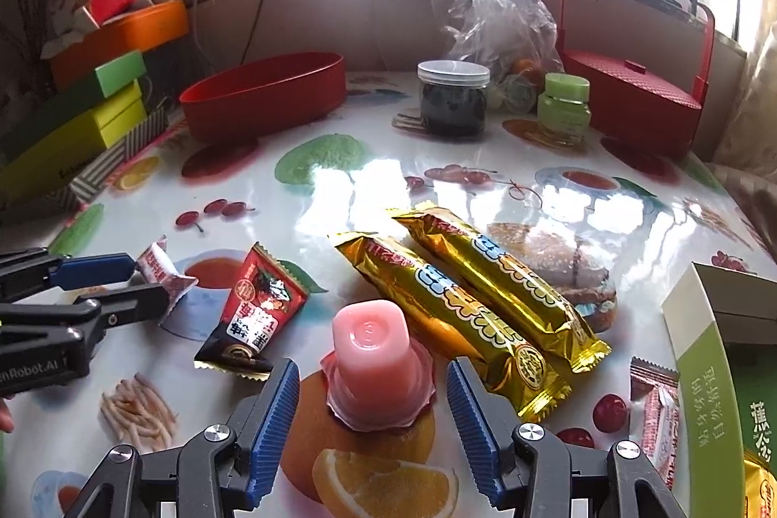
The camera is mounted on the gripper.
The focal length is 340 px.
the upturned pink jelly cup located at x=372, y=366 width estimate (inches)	2
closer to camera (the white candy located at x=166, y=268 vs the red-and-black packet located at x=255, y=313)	red-and-black packet
